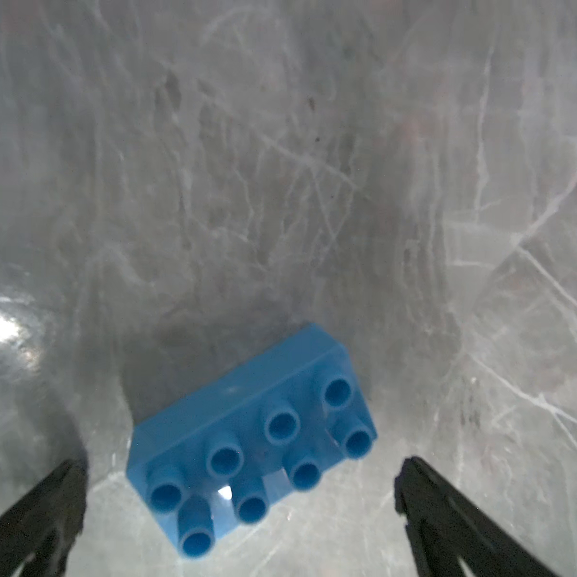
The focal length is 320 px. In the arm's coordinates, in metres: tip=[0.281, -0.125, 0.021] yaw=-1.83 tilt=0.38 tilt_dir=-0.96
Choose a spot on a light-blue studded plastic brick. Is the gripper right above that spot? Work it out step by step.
Light-blue studded plastic brick: pixel (246, 443)
Going straight down, the gripper lands at: (248, 473)
Offset right in the image: about -0.002 m
Offset up in the image: about 0.012 m
Image right, in the arm's axes = (cos(yaw), sin(yaw)) = (cos(-1.83), sin(-1.83)) = (-0.256, -0.967)
Image up, in the arm's axes = (-sin(yaw), cos(yaw)) = (0.967, -0.256)
Move = offset right * image right + offset up * image up = -0.002 * (-0.256, -0.967) + 0.012 * (0.967, -0.256) = (0.012, -0.001) m
Target = tip + move = (0.281, -0.125) + (0.012, -0.001) = (0.293, -0.126) m
Length of the move = sqrt(0.012^2 + (-0.001)^2) = 0.012 m
Lined up (within 0.02 m)? 0.012 < 0.02, so yes
